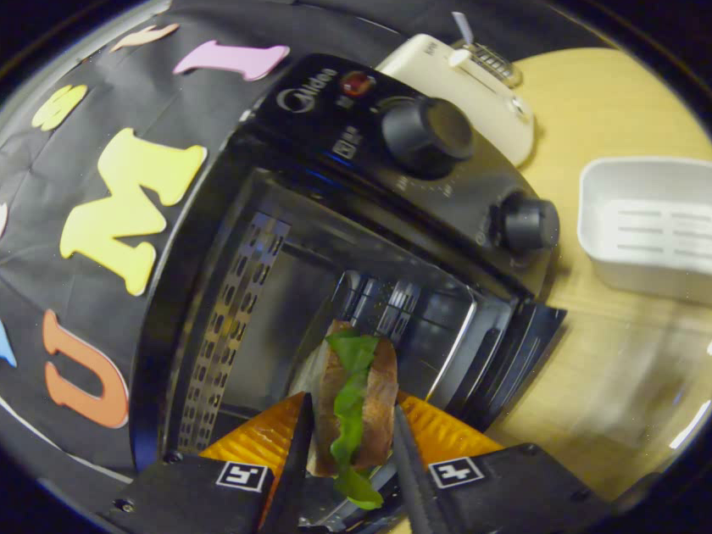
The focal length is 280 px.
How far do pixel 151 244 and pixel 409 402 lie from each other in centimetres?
56.6

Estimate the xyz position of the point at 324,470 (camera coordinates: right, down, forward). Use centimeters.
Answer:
(-1.2, 10.0, 8.7)

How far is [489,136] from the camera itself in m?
0.192

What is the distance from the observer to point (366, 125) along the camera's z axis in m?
0.085

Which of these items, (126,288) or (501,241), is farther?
(126,288)

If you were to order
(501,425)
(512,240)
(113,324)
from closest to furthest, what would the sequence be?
(512,240) < (501,425) < (113,324)

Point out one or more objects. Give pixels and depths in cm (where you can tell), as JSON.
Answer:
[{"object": "oven", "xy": [333, 256]}, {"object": "sandwich", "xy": [353, 400], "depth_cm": 10.5}]

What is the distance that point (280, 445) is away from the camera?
2.91 inches

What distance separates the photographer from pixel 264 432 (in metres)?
0.081

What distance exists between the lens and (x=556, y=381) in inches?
4.86

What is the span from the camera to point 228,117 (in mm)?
458

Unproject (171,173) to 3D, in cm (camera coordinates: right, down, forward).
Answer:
(-37.5, -23.2, 44.0)

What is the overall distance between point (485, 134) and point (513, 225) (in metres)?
0.142

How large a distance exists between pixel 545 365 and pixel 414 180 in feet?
0.503

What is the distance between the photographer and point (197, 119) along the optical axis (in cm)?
43.8

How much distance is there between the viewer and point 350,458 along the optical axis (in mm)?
90

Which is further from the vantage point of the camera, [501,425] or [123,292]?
[123,292]

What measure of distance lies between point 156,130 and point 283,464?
0.693 meters
